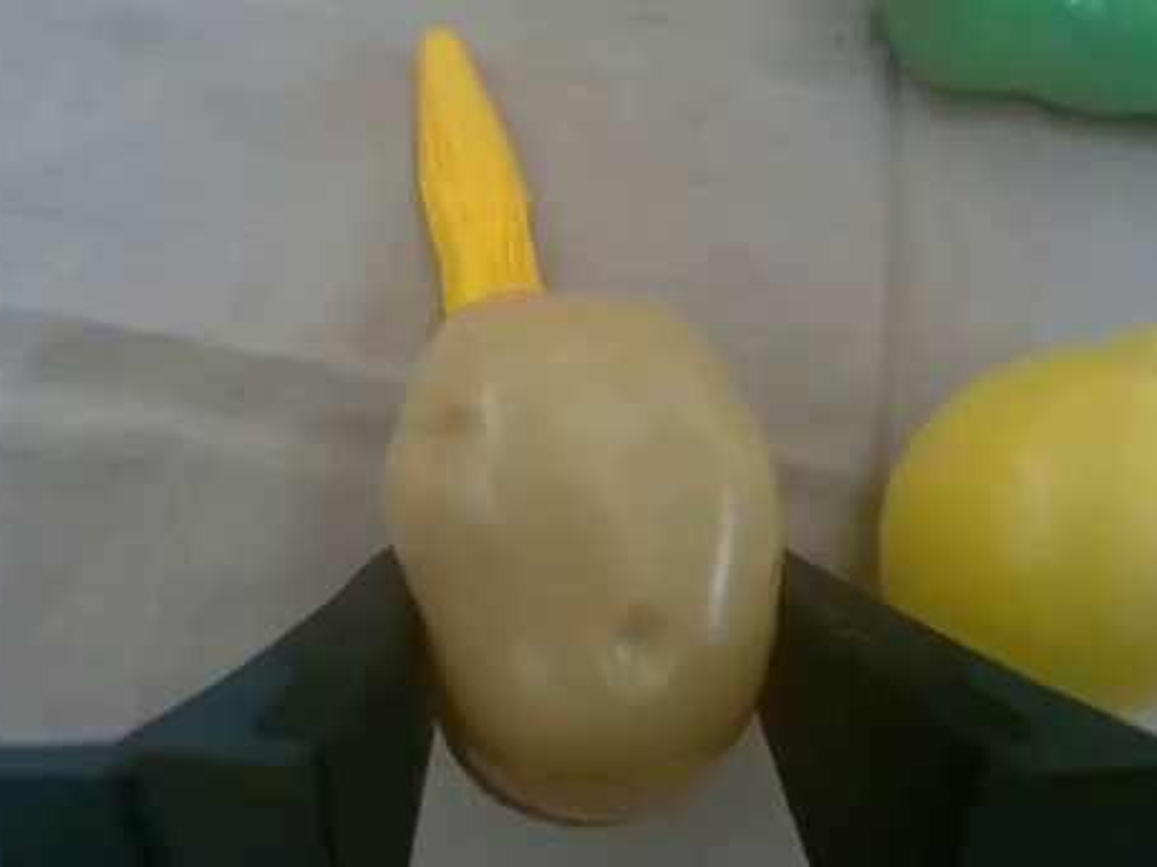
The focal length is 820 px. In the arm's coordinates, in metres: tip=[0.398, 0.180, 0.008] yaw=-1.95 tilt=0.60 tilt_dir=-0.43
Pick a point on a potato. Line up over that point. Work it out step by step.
Potato: at (583, 540)
Where the gripper would land: (600, 589)
Error right in the picture ~ -0.006 m
Error up in the picture ~ 0.003 m
Picture right, in the arm's axes = (cos(yaw), sin(yaw)) = (cos(-1.95), sin(-1.95)) = (-0.370, -0.929)
Picture up, in the arm's axes = (-sin(yaw), cos(yaw)) = (0.929, -0.370)
Move = error right * picture right + error up * picture up = -0.006 * (-0.370, -0.929) + 0.003 * (0.929, -0.370) = (0.005, 0.004) m
Target = tip + move = (0.398, 0.180) + (0.005, 0.004) = (0.403, 0.184) m
Length of the move = sqrt(0.005**2 + 0.004**2) = 0.006 m
Already lined up (within 0.02 m)? 0.006 < 0.02, so yes
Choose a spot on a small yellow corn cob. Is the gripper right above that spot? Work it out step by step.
Small yellow corn cob: at (480, 182)
Where the gripper would land: (600, 589)
Error right in the picture ~ -0.017 m
Error up in the picture ~ 0.062 m
Picture right, in the arm's axes = (cos(yaw), sin(yaw)) = (cos(-1.95), sin(-1.95)) = (-0.370, -0.929)
Picture up, in the arm's axes = (-sin(yaw), cos(yaw)) = (0.929, -0.370)
Move = error right * picture right + error up * picture up = -0.017 * (-0.370, -0.929) + 0.062 * (0.929, -0.370) = (0.064, -0.007) m
Target = tip + move = (0.398, 0.180) + (0.064, -0.007) = (0.462, 0.173) m
Length of the move = sqrt(0.064**2 + (-0.007)**2) = 0.064 m
Lined up (within 0.02 m)? 0.064 >= 0.02, so no
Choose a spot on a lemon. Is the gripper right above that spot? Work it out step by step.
Lemon: at (1082, 515)
Where the gripper would land: (600, 589)
Error right in the picture ~ 0.053 m
Error up in the picture ~ 0.007 m
Picture right, in the arm's axes = (cos(yaw), sin(yaw)) = (cos(-1.95), sin(-1.95)) = (-0.370, -0.929)
Picture up, in the arm's axes = (-sin(yaw), cos(yaw)) = (0.929, -0.370)
Move = error right * picture right + error up * picture up = 0.053 * (-0.370, -0.929) + 0.007 * (0.929, -0.370) = (-0.013, -0.052) m
Target = tip + move = (0.398, 0.180) + (-0.013, -0.052) = (0.385, 0.128) m
Length of the move = sqrt((-0.013)**2 + (-0.052)**2) = 0.054 m
Lined up (within 0.02 m)? 0.054 >= 0.02, so no
